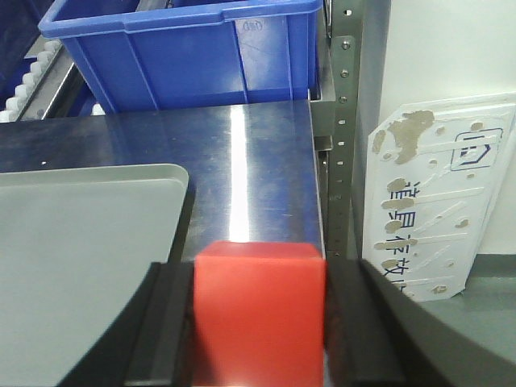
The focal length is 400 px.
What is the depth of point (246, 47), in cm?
50.2
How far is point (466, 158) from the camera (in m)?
0.813
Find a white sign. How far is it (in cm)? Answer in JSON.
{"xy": [427, 201], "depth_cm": 89.3}
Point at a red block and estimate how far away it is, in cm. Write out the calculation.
Pixel: (258, 290)
Endpoints: (194, 313), (323, 315)
Span in the image = √((323 − 194)² + (315 − 313)²) = 129 px
Actual span ≈ 3.2 cm
Distance = focal length × actual span ÷ span in the image = 400 × 3.2 ÷ 129 = 9.9 cm
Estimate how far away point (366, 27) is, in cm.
76.7
